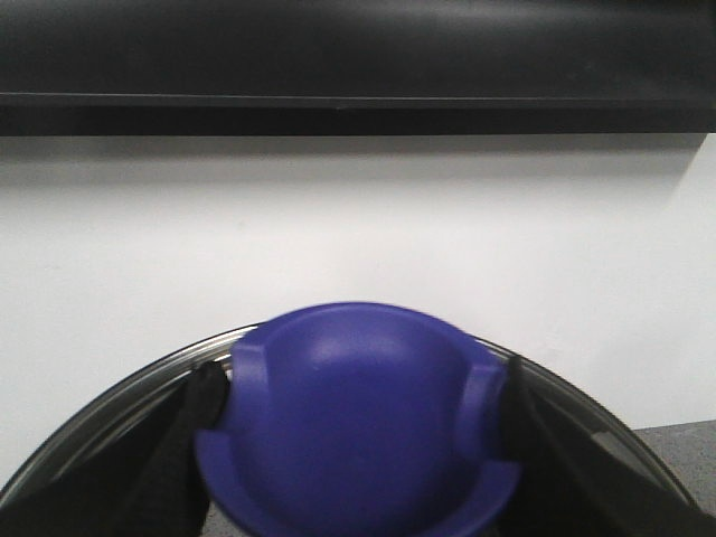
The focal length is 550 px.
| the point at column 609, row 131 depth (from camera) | 36.0 centimetres. |
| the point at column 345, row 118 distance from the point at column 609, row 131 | 17.6 centimetres. |
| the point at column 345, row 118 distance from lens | 31.6 centimetres. |
